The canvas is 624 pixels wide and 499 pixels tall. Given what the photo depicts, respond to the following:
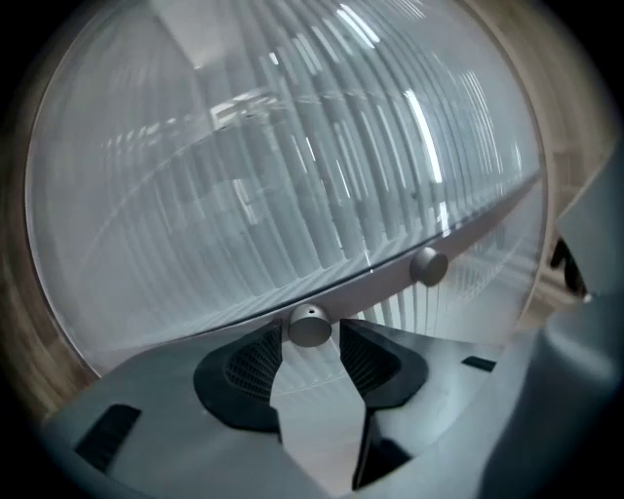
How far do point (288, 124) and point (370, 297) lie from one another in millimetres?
149

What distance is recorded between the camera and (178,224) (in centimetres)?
9.5

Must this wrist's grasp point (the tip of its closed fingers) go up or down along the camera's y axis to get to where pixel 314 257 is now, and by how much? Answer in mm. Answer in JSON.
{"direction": "up", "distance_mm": 46}

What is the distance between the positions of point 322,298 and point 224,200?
10.4cm

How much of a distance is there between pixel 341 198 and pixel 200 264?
133 millimetres

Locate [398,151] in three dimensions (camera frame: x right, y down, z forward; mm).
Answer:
(78, -90, 109)

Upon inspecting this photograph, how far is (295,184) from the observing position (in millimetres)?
108

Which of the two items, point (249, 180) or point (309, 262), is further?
point (309, 262)

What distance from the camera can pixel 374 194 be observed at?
0.119 meters

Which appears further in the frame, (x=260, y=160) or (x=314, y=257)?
(x=314, y=257)

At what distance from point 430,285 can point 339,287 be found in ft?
0.239

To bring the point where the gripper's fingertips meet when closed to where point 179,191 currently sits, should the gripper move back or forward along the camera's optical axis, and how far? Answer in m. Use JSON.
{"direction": "back", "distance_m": 0.022}

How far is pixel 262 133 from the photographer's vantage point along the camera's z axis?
90 millimetres

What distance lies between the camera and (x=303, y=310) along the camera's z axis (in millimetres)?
95

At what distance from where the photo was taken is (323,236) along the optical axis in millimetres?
123

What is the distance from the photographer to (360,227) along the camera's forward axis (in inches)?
4.96

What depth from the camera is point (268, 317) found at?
0.367 ft

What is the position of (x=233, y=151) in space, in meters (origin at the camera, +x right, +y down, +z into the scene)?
(-0.059, -0.073, 0.090)

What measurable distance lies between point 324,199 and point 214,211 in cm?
8.7

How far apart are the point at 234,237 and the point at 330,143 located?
4.18 inches

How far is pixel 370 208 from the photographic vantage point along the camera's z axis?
0.123m

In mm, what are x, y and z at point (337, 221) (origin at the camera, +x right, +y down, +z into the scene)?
(21, -23, 121)

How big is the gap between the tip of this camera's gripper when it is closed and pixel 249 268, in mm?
73

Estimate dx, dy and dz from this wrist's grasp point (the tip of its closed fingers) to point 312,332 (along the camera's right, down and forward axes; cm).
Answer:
(-0.8, 1.1, -0.5)
